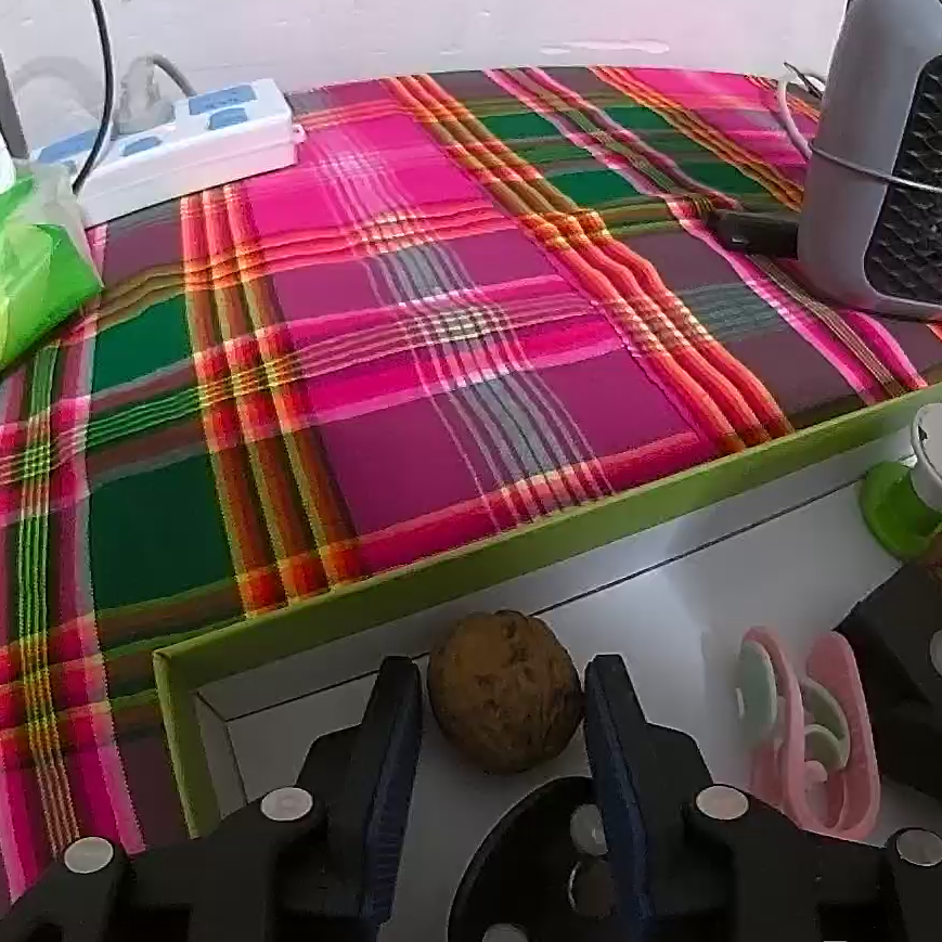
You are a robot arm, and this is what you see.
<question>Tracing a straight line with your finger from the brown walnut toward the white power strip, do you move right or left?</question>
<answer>left</answer>
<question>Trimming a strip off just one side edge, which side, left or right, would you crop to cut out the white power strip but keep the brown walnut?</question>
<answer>left</answer>
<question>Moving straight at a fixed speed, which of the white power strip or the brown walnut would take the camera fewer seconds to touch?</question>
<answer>the brown walnut</answer>
